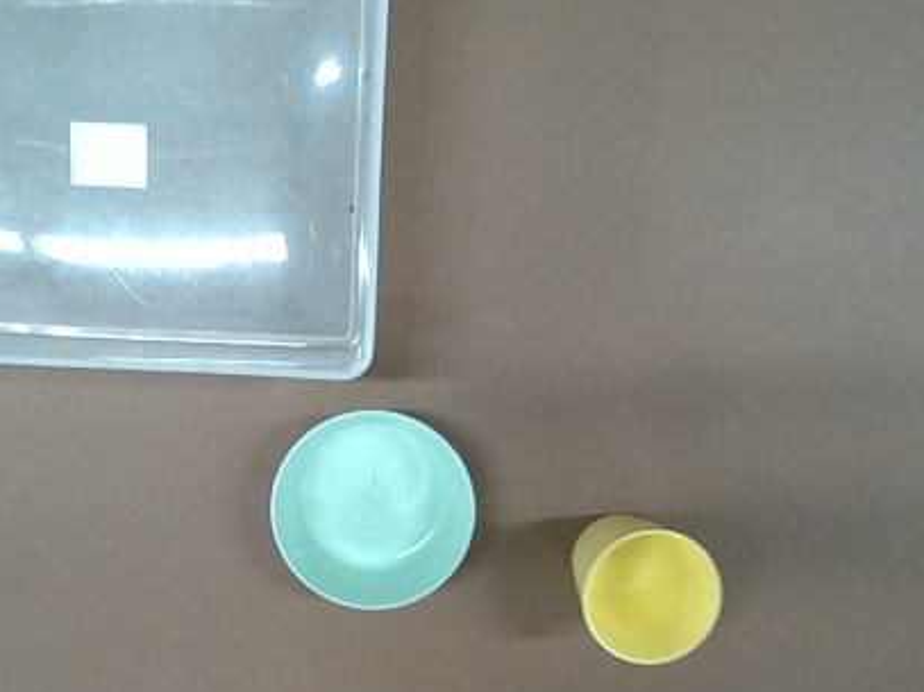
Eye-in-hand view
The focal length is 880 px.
Any idea how wide the white sticker is? A rough figure will do. Write numbers in words.
forty-six millimetres
In this picture, how far from the camera is the white sticker? A rough figure will do. Write numbers in words.
five hundred seventeen millimetres
